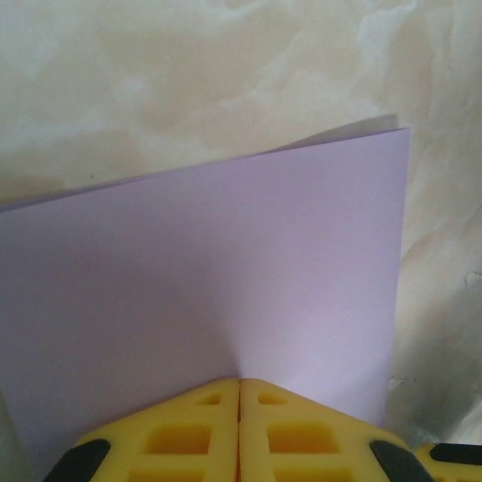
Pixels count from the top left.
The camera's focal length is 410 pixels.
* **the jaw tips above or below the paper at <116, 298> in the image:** Below
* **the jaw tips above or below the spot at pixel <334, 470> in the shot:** Above
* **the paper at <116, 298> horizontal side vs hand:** Left
